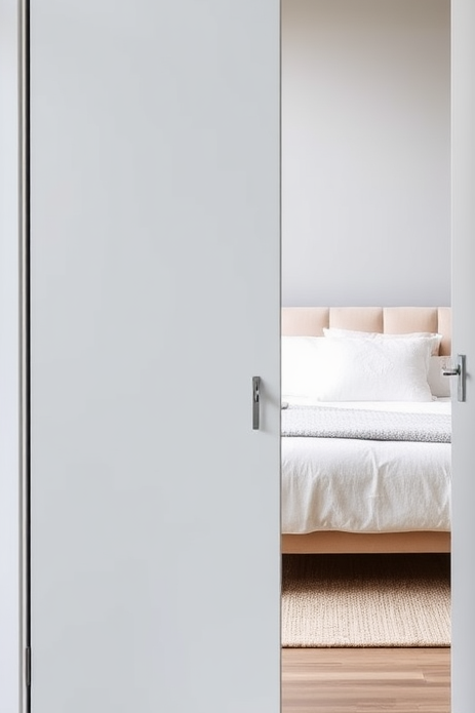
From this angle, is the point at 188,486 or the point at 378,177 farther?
the point at 378,177

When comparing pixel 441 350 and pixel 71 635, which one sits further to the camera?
pixel 441 350

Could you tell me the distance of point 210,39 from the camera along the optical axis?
8.49ft

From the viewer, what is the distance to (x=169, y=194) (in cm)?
263

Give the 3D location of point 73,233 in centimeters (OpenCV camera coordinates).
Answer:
(-39, -30, 266)

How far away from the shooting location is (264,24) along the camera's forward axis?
8.45 ft

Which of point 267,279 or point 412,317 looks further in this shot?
point 412,317

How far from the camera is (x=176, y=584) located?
271 centimetres

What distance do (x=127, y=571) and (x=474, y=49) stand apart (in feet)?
5.15

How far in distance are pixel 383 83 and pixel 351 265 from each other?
966mm

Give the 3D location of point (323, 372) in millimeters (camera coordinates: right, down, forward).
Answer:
(408, 75, 5191)

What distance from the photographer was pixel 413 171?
5.67 m

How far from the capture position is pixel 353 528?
4028 millimetres

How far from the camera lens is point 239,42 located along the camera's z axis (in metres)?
2.58

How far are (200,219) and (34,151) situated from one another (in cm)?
43

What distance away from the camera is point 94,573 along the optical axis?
2.72m

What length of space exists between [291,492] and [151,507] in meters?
1.39

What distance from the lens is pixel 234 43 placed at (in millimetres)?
2586

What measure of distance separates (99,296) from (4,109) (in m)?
0.50

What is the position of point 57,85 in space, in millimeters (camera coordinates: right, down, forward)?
(-426, -646, 2629)

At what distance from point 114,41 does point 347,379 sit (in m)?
2.72
